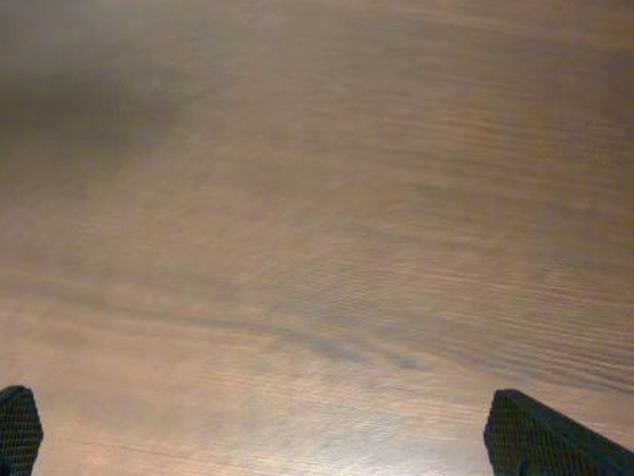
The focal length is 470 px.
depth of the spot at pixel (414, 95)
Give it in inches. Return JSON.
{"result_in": 14.9}
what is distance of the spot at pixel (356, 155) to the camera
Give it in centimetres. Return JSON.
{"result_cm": 35.8}
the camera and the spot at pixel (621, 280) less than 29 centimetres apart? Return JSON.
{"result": false}
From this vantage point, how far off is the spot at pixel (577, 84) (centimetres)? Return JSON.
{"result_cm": 41.1}
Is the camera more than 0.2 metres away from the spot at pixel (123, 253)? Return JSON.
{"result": true}
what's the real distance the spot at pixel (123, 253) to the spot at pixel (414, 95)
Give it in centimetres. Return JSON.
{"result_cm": 25.1}
